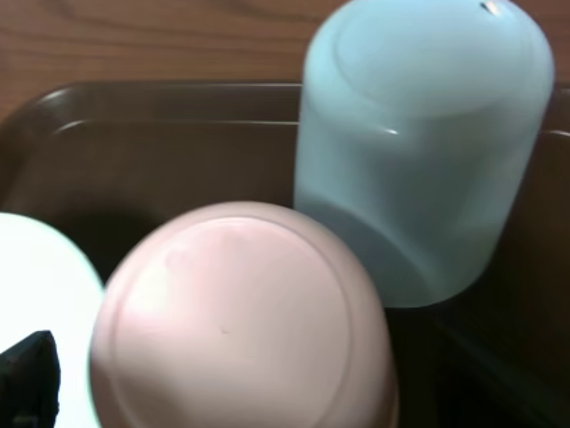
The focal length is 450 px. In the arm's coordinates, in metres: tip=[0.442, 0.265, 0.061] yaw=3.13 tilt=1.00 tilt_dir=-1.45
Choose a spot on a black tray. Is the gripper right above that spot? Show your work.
Black tray: at (530, 366)
Going straight down, the gripper lands at: (246, 369)
Offset right in the picture ~ 0.079 m
Offset up in the picture ~ 0.012 m
Picture right, in the arm's axes = (cos(yaw), sin(yaw)) = (cos(3.13), sin(3.13)) = (-1.000, 0.012)
Picture up, in the arm's axes = (-sin(yaw), cos(yaw)) = (-0.012, -1.000)
Move = offset right * picture right + offset up * picture up = 0.079 * (-1.000, 0.012) + 0.012 * (-0.012, -1.000) = (-0.079, -0.011) m
Target = tip + move = (0.442, 0.265) + (-0.079, -0.011) = (0.363, 0.254) m
Length of the move = sqrt((-0.079)**2 + (-0.011)**2) = 0.080 m
Lined up (within 0.02 m)? 0.080 >= 0.02, so no
